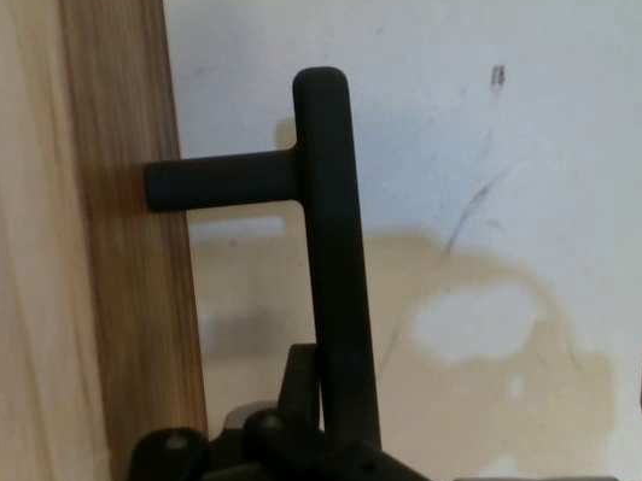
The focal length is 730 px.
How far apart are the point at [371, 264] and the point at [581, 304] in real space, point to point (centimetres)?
7.6 centimetres
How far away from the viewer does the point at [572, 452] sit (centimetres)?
26.1 centimetres
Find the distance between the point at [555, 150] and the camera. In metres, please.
0.257 metres
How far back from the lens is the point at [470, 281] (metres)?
0.259 metres
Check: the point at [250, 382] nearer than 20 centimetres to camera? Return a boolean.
false
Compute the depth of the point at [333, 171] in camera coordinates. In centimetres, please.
19.0 centimetres
